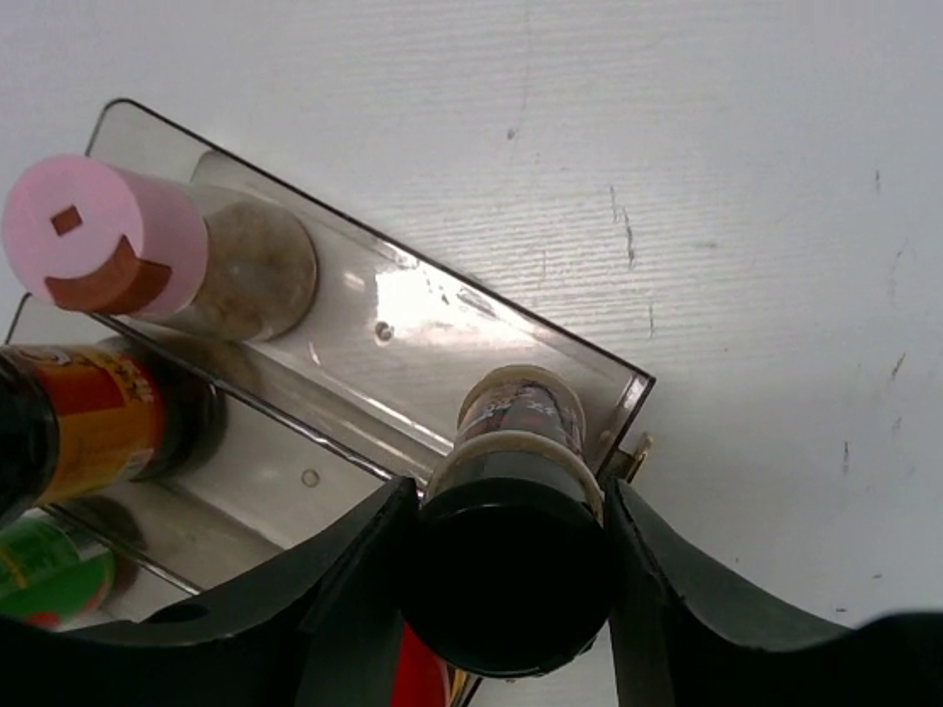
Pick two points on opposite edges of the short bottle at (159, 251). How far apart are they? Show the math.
Actual size ≈ 4.5 cm
Edges: (144, 318), (175, 182)
Apparent size = sqrt((175 - 144)^2 + (318 - 182)^2) = 139 px
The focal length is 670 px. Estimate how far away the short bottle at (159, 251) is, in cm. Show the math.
Depth = focal length * actual size / apparent size = 670 * 4.5 / 139 = 21.7 cm
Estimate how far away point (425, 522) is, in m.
0.125
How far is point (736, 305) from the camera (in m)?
0.287
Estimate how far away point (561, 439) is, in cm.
16.6
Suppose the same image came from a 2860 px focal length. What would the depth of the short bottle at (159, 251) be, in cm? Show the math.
Depth = focal length * actual size / apparent size = 2860 * 4.5 / 139 = 92.6 cm
